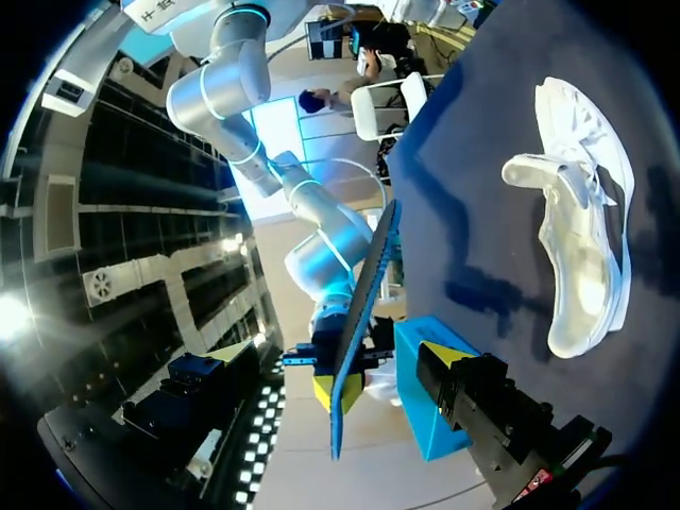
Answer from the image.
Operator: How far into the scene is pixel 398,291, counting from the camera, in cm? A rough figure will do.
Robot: 195
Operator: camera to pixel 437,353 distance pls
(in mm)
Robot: 88
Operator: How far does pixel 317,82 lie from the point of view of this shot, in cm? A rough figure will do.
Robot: 181
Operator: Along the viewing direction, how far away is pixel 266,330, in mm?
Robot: 6305
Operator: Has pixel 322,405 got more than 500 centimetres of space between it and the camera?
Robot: No
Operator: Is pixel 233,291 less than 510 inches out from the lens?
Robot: Yes
